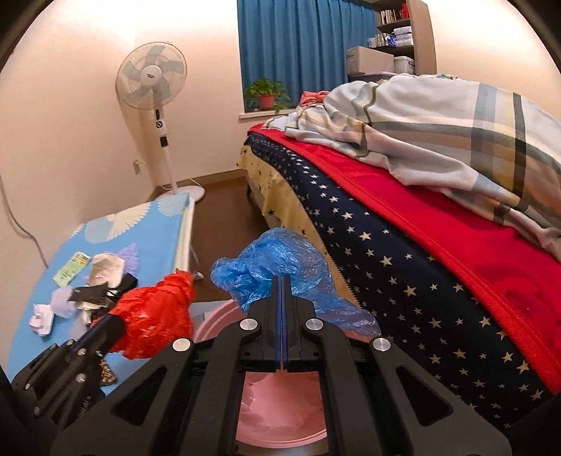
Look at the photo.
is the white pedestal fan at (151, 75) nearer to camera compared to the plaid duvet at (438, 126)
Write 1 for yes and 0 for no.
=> 0
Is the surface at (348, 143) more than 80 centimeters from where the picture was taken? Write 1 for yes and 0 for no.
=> 0
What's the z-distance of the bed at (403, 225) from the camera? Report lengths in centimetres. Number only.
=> 19.6
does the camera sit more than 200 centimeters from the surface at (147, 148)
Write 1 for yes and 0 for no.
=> 0
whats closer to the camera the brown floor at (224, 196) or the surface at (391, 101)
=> surface at (391, 101)
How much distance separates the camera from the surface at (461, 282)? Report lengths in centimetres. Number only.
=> 12.8
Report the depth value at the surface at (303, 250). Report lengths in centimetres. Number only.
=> 14.3
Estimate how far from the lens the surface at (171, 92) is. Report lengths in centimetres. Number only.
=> 97.2
